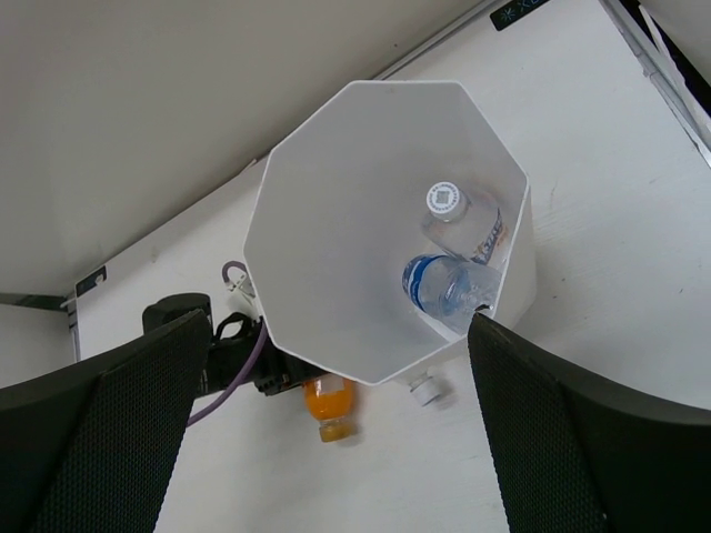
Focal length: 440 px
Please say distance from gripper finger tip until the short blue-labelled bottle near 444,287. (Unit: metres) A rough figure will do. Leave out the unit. 0.31
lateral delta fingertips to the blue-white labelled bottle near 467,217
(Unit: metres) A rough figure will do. right by 0.10
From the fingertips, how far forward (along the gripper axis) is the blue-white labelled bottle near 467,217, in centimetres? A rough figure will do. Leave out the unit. 20
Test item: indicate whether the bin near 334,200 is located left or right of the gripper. left
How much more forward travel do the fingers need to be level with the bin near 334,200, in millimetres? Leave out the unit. 237
